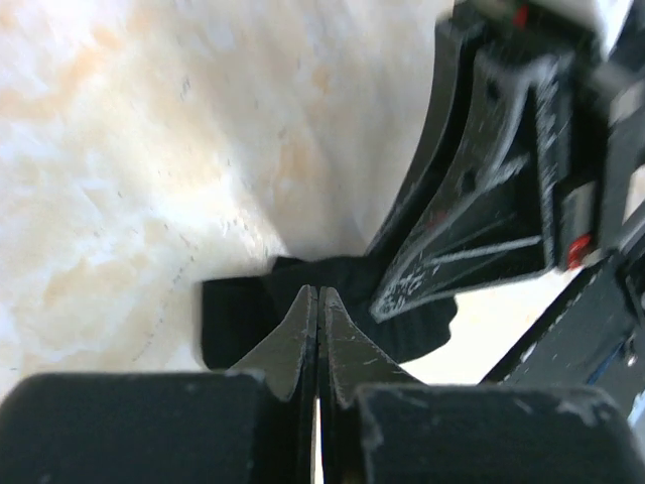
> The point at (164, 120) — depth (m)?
0.189 m.
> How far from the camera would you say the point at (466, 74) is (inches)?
5.9 in.
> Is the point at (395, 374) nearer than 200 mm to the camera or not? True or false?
True.
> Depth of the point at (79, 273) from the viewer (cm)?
17.0 cm.
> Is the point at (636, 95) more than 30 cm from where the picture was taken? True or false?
False.
